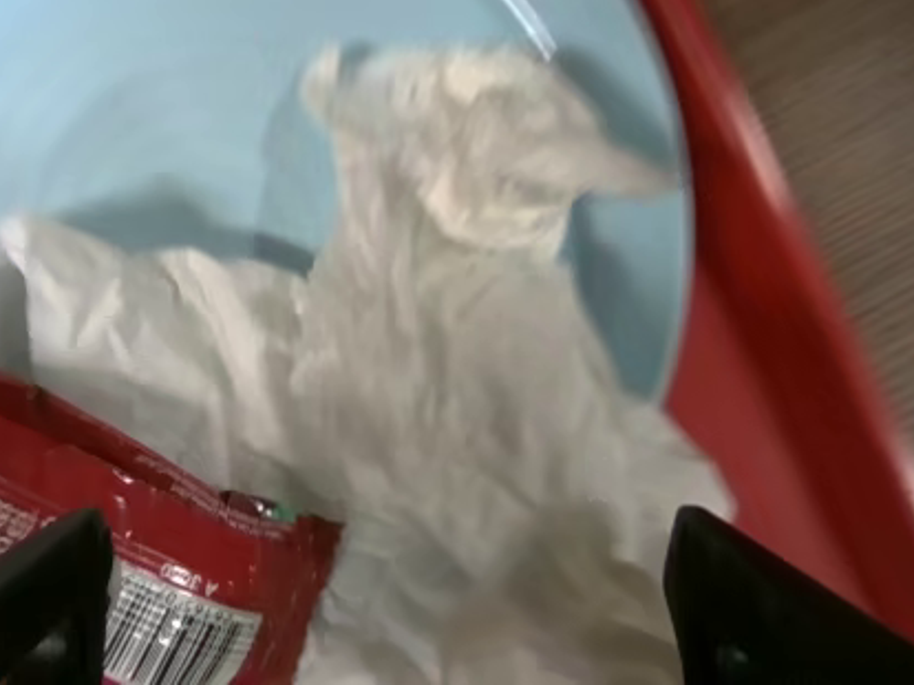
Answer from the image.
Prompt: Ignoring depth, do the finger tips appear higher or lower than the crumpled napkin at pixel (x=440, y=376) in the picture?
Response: lower

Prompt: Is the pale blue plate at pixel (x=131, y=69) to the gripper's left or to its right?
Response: left

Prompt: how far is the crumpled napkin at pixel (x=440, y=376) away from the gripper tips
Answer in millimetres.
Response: ~33 millimetres

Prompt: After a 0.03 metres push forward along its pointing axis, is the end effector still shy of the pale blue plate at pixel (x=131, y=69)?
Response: yes

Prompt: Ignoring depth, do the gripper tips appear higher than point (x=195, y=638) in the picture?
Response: yes

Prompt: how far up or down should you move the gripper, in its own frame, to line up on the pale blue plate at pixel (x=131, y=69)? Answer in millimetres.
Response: up 48 millimetres

